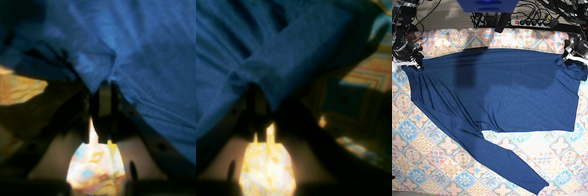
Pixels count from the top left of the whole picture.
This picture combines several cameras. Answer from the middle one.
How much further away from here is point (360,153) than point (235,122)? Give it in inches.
Around 2.5 inches
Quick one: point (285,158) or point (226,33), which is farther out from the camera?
Point (285,158)
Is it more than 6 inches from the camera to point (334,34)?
No
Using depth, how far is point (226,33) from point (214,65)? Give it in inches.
Around 1.5 inches
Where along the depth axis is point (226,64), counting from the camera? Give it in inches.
Around 5.7 inches
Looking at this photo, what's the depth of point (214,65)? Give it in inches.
Around 5.9 inches
